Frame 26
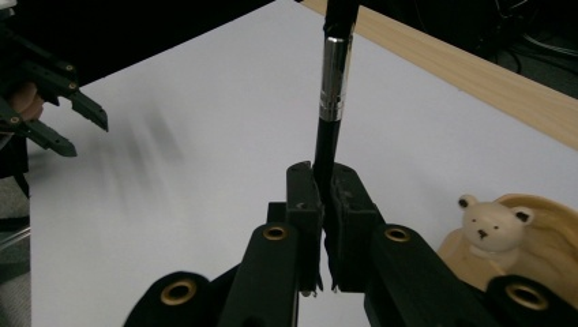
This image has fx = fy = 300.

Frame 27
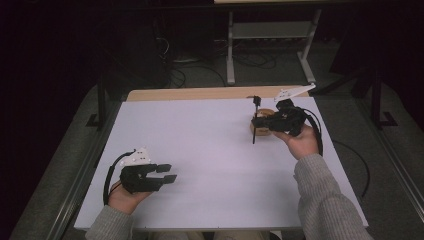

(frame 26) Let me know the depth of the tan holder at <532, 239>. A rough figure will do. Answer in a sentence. I'd say 198 mm.
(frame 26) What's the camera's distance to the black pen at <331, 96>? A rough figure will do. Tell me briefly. About 77 mm.
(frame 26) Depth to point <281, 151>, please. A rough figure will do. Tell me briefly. 337 mm or so.
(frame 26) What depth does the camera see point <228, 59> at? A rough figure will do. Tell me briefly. 479 mm, roughly.
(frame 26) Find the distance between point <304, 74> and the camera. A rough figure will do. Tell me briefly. Estimated at 419 mm.
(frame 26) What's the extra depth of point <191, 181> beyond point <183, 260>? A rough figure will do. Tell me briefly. 58 mm, approximately.
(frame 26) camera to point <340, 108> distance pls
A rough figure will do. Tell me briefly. About 80 mm.
